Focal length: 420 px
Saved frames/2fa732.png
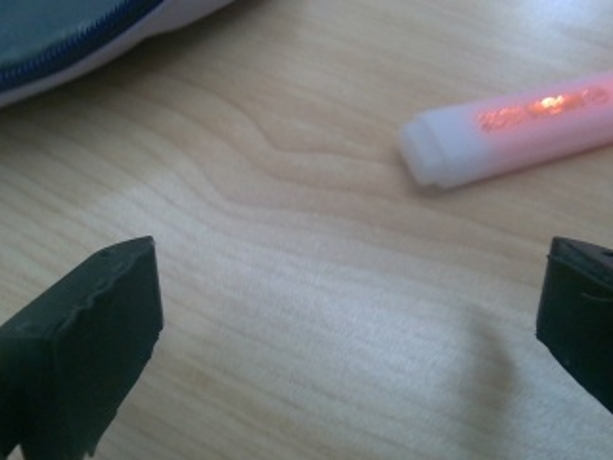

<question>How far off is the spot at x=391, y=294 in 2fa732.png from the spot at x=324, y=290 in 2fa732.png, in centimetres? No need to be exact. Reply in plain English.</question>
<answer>The Euclidean distance from the spot at x=324, y=290 in 2fa732.png to the spot at x=391, y=294 in 2fa732.png measures 2 cm.</answer>
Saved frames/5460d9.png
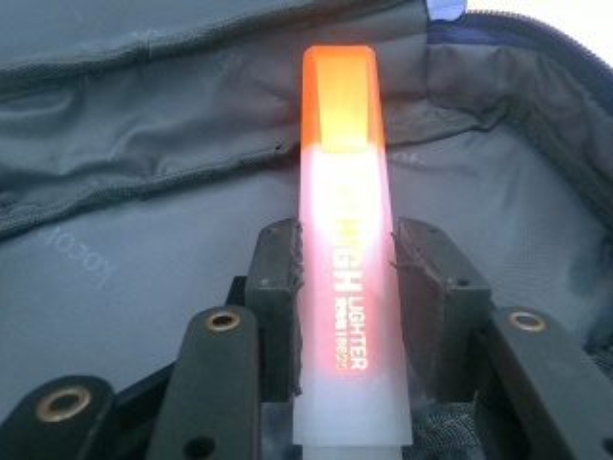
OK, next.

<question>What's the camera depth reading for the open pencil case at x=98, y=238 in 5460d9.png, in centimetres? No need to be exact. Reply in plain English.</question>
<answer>The camera is separated from the open pencil case at x=98, y=238 in 5460d9.png by 13 cm.</answer>
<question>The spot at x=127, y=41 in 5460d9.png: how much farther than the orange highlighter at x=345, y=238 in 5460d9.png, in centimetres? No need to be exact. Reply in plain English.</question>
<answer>Depth-wise, the spot at x=127, y=41 in 5460d9.png exceeds the orange highlighter at x=345, y=238 in 5460d9.png by 4 cm.</answer>
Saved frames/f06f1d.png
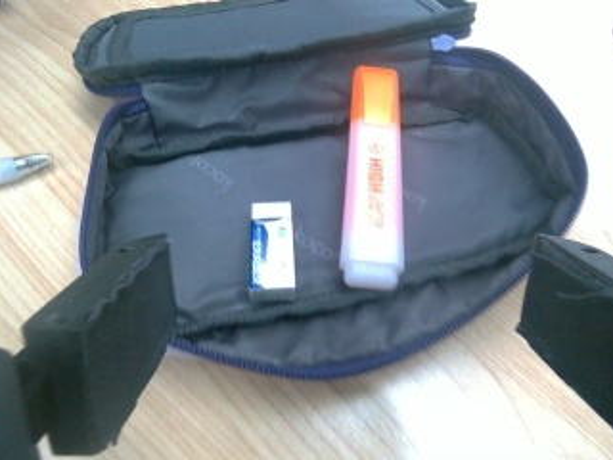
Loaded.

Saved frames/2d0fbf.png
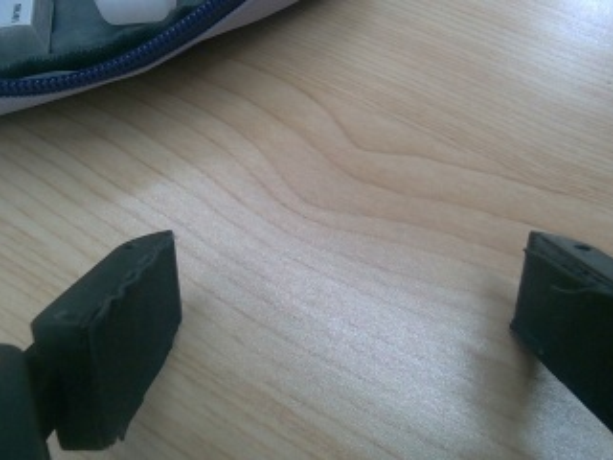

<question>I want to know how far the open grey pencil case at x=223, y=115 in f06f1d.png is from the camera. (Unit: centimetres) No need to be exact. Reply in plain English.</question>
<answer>Along the camera's viewing axis, the open grey pencil case at x=223, y=115 in f06f1d.png is 22 cm out.</answer>
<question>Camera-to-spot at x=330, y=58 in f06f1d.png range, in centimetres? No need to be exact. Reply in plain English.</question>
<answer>From where the picture was taken, the spot at x=330, y=58 in f06f1d.png is about 22 cm away.</answer>
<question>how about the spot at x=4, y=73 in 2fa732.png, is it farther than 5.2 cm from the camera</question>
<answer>yes</answer>
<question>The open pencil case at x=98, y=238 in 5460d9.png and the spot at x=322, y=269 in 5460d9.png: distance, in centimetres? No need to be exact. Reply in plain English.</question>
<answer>The open pencil case at x=98, y=238 in 5460d9.png and the spot at x=322, y=269 in 5460d9.png sit about 8 cm from each other.</answer>
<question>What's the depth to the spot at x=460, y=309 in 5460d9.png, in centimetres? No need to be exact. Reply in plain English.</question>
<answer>The spot at x=460, y=309 in 5460d9.png lies at roughly 7 cm from the camera.</answer>
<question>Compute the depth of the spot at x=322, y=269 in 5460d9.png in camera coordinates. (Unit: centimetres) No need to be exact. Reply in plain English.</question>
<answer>In camera coordinates, the spot at x=322, y=269 in 5460d9.png has a depth of 9 cm.</answer>
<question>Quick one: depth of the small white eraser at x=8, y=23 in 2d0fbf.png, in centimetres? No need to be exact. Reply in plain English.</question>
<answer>The estimated depth of the small white eraser at x=8, y=23 in 2d0fbf.png from the camera is 12 cm.</answer>
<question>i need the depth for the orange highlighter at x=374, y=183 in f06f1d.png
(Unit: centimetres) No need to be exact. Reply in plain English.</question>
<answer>The z-distance from the camera to the orange highlighter at x=374, y=183 in f06f1d.png is 18 cm.</answer>
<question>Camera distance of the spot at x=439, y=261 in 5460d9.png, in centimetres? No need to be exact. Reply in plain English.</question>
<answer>The distance between the lens and the spot at x=439, y=261 in 5460d9.png is 8 cm.</answer>
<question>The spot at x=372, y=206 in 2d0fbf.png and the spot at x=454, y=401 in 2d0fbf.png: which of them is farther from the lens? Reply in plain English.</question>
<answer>When the spot at x=372, y=206 in 2d0fbf.png and the spot at x=454, y=401 in 2d0fbf.png are compared by camera distance, the farther is the spot at x=372, y=206 in 2d0fbf.png.</answer>
